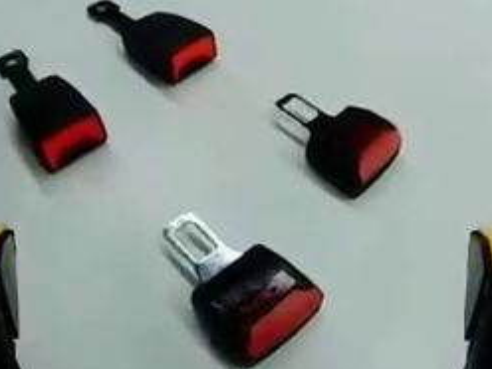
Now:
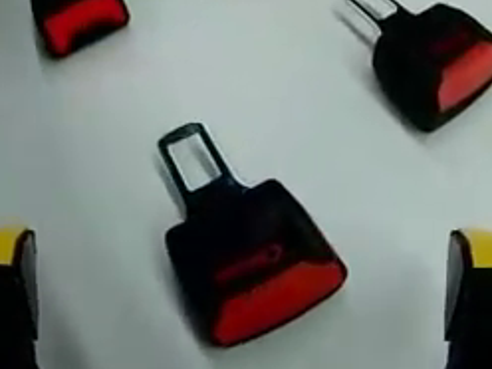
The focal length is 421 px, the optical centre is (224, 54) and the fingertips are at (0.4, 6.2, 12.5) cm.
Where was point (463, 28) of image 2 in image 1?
[370, 122]
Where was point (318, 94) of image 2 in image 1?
[269, 183]
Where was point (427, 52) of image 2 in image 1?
[346, 142]
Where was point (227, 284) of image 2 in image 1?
[247, 316]
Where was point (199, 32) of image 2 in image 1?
[166, 145]
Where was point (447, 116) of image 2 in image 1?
[366, 185]
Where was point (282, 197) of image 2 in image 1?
[269, 254]
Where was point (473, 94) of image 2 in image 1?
[382, 168]
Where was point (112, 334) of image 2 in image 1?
out of view
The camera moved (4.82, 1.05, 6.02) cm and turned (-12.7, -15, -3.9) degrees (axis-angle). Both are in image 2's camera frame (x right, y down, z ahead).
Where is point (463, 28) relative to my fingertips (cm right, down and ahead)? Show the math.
Match in image 1: (370, 122)
Lens distortion: too large to triangulate
Depth ≈ 16.6 cm
Right of the camera ≈ 10.6 cm
Down from the camera ≈ -1.1 cm
Offset = (right, down, depth) - fingertips = (10.6, -1.1, 16.6) - (0.4, 6.2, 12.5) = (10.2, -7.3, 4.1) cm
Would closing now pinch that exact spot? no
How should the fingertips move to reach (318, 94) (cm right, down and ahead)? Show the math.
Match in image 1: (269, 183)
Lens distortion: small
Corrected for the turn = (269, 183) rotated by (12.7, 15, 3.9) degrees = (376, 97)
Shift in x = 376 - 318 = 58 px
Pixels from centre = 376 - 224 = 152 px
Depth = (focal length × move right - pixels from centre × move ahead) / shift = (421 × 4.82 - 152 × 6.02) / 58 = (2029.22 - 915.04) / 58 = 1114.18 / 58 = 19.2 cm
Right of the camera = (x - centre x) × depth / focal length = (318 - 224) × 19.2 / 421 = 4.3 cm
Down from the camera = (y - centre y) × depth / focal length = (94 - 54) × 19.2 / 421 = 1.8 cm
Offset = (right, down, depth) - fingertips = (4.3, 1.8, 19.2) - (0.4, 6.2, 12.5) = (3.9, -4.4, 6.7) cm
Would closing now pinch that exact spot? no
